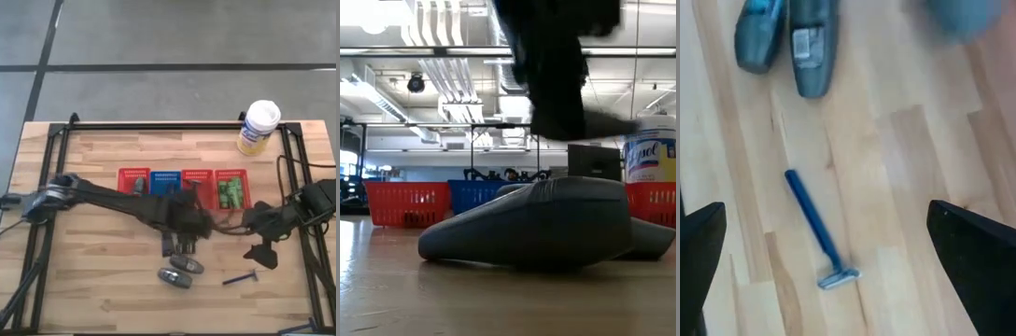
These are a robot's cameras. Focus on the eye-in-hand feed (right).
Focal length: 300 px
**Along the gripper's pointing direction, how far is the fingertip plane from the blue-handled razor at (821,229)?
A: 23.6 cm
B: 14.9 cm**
B

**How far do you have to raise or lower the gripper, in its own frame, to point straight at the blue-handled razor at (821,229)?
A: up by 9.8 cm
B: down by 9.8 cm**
B

